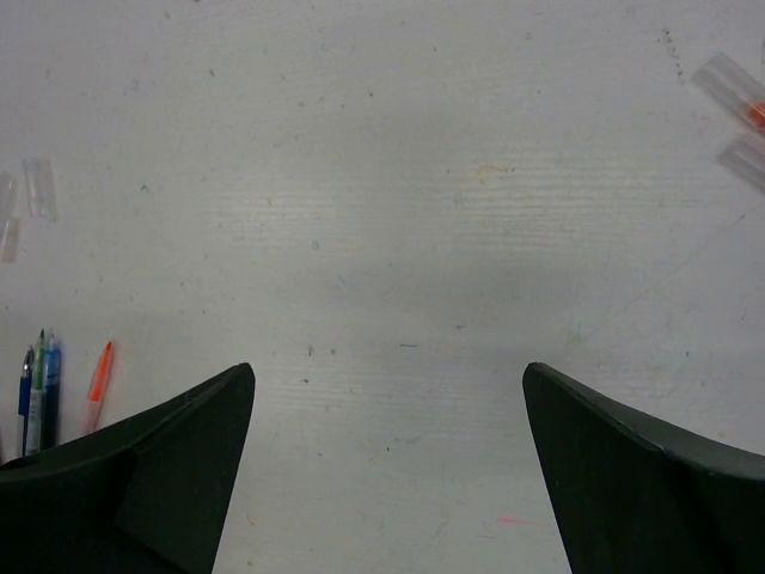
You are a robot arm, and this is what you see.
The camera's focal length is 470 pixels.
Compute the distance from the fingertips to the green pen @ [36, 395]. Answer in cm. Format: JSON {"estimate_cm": 33.7}
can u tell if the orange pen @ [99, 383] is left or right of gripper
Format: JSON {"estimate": "left"}
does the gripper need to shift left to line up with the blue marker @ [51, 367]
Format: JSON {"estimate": true}
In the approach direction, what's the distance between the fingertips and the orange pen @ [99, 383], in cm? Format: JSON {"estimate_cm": 8.6}
